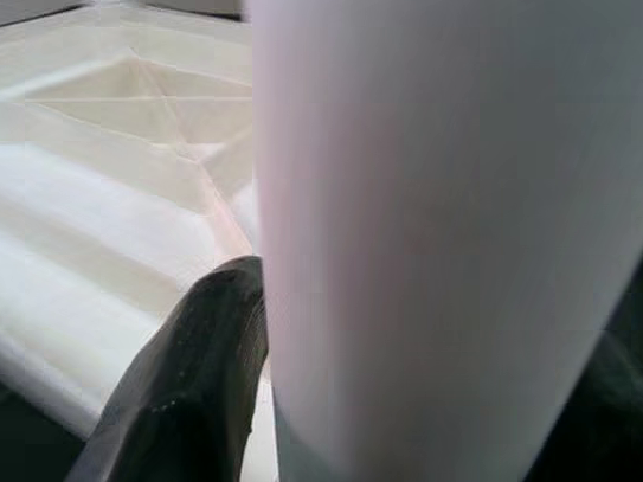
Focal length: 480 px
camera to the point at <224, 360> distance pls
roughly 63mm
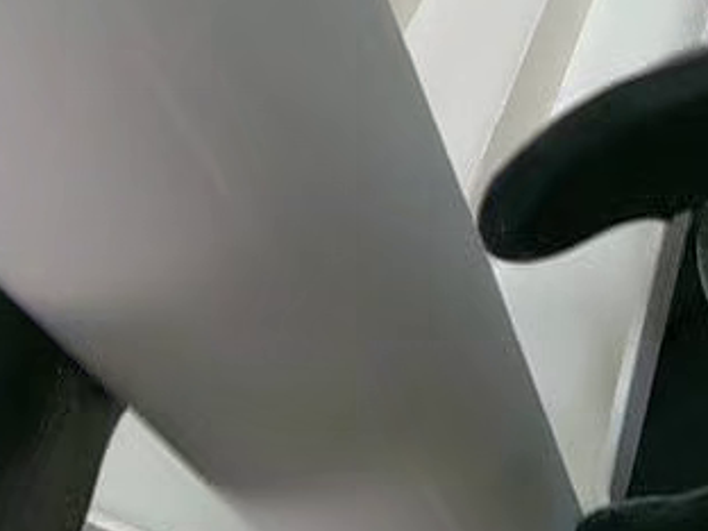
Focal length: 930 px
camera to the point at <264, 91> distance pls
roughly 61mm
